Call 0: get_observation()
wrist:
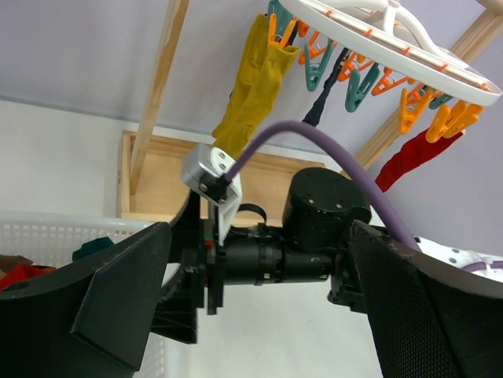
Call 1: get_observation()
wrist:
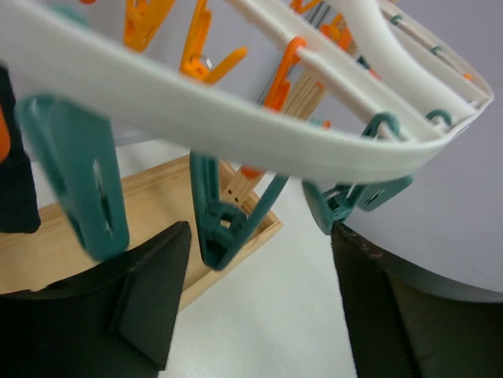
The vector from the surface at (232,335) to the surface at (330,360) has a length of 20.0 cm.
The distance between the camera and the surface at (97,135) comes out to 7.9 cm.
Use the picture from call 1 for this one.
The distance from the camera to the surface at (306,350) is 55.1 cm.
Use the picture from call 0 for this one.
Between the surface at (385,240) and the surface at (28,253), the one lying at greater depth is the surface at (28,253).
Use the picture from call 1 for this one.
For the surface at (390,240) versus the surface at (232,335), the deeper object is the surface at (390,240).
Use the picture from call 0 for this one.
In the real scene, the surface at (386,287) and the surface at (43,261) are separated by 50.1 cm, point to point.
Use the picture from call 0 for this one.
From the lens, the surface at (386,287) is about 10.6 cm away.
